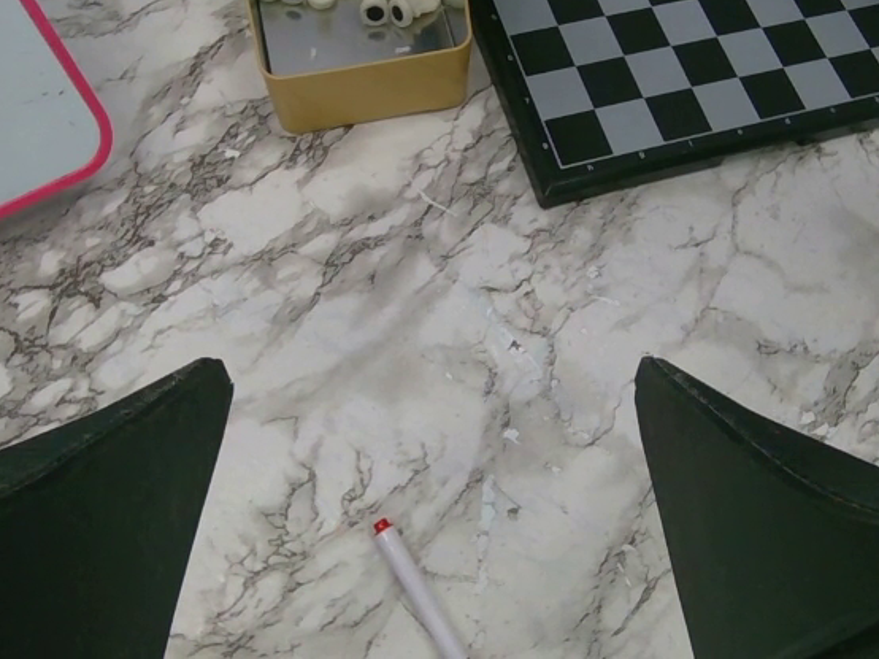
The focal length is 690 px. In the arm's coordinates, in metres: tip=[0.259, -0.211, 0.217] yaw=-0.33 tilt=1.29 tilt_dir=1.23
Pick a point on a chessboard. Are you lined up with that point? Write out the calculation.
Chessboard: at (702, 32)
Spot straight below the gripper: (426, 494)
Offset right in the image ≈ 0.167 m
Offset up in the image ≈ 0.273 m
Image right, in the arm's axes = (cos(yaw), sin(yaw)) = (cos(-0.33), sin(-0.33)) = (0.946, -0.324)
Image up, in the arm's axes = (-sin(yaw), cos(yaw)) = (0.324, 0.946)
Move = offset right · image right + offset up · image up = 0.167 · (0.946, -0.324) + 0.273 · (0.324, 0.946) = (0.246, 0.204) m
Goal = tip + move = (0.259, -0.211) + (0.246, 0.204) = (0.505, -0.007) m
Length of the move = √(0.246² + 0.204²) = 0.320 m
Lined up (within 0.02 m)? 0.320 ≥ 0.02, so no
